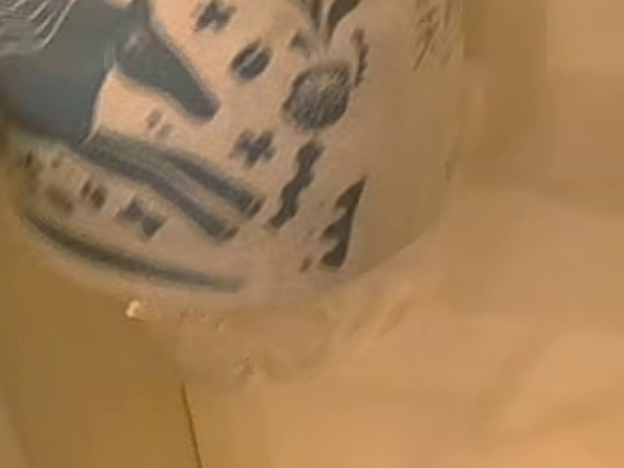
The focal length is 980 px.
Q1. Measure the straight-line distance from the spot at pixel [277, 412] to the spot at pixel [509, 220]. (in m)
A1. About 0.083 meters

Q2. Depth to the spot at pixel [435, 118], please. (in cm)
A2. About 12.4 centimeters

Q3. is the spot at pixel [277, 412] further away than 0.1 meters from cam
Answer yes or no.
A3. Yes

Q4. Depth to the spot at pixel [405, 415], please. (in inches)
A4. About 9.3 inches

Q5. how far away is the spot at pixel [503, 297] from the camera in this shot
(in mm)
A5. About 208 millimeters

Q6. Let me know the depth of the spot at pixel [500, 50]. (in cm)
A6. About 17.3 centimeters

